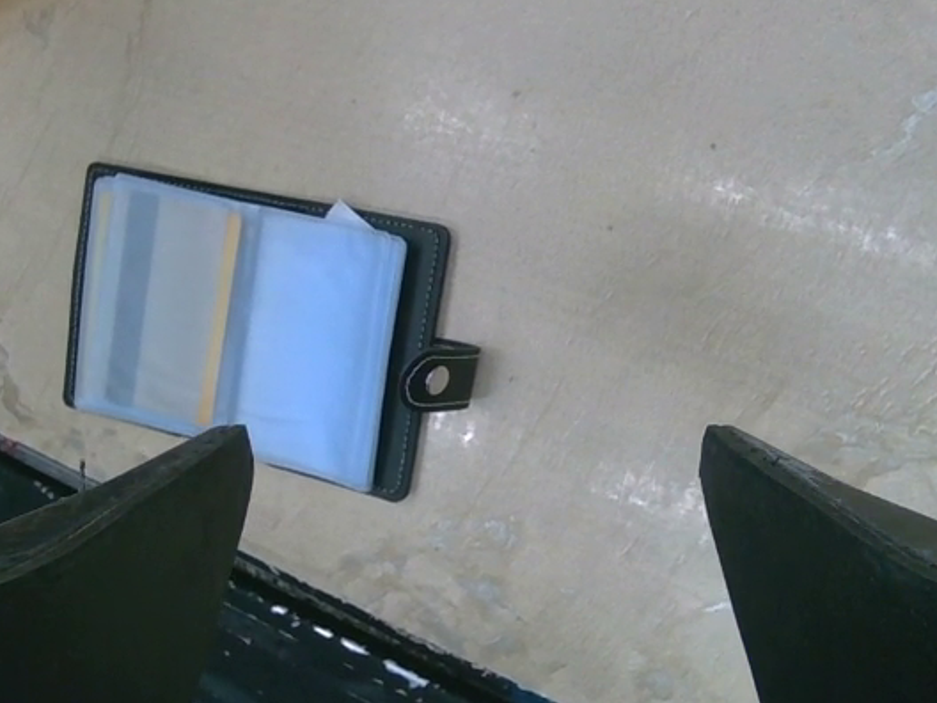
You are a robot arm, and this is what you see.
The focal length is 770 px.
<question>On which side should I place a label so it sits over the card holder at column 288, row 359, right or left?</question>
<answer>left</answer>
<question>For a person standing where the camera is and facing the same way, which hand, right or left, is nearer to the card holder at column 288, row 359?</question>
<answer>left</answer>
